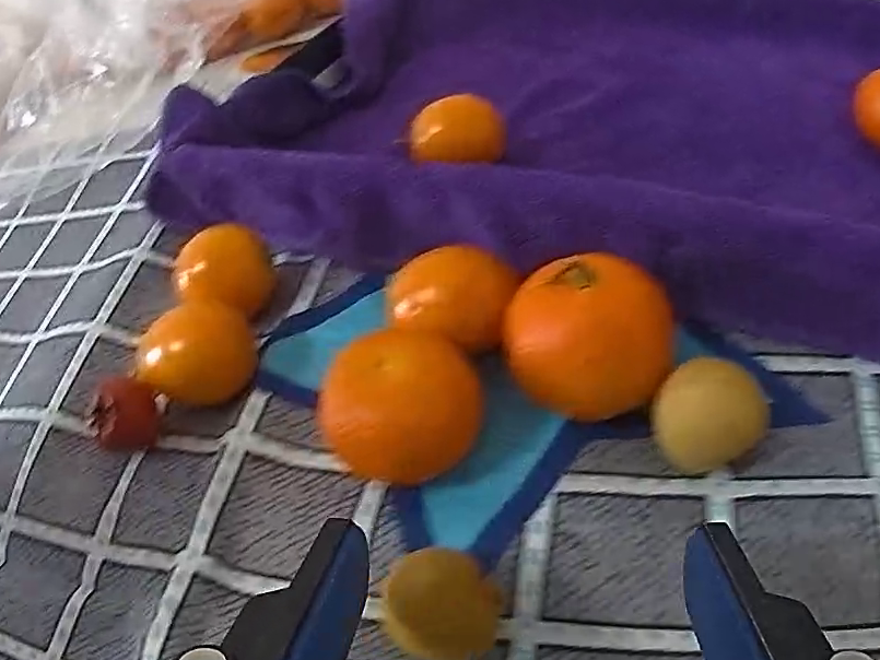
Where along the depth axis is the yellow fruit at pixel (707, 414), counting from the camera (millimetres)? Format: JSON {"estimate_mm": 148}
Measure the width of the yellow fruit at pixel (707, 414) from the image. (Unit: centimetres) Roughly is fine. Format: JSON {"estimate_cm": 3}
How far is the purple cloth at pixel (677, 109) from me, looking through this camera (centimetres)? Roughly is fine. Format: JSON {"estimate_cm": 26}
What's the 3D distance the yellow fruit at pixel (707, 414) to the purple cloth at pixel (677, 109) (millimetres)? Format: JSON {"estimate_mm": 161}
